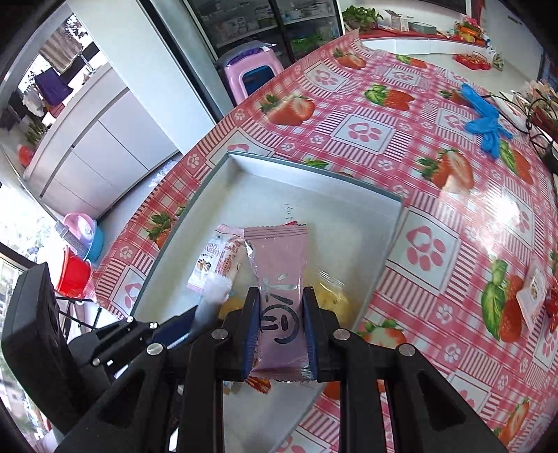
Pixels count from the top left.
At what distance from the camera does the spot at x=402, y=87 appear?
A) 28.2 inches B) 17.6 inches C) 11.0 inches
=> C
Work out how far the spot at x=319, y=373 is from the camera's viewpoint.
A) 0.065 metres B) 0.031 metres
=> A
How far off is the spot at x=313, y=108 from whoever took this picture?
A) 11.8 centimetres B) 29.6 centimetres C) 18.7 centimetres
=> B
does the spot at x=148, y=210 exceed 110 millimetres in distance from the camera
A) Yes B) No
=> A
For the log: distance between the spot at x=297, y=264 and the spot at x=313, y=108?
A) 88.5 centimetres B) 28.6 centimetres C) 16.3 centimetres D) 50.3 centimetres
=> B
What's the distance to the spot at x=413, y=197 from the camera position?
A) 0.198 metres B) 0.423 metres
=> A
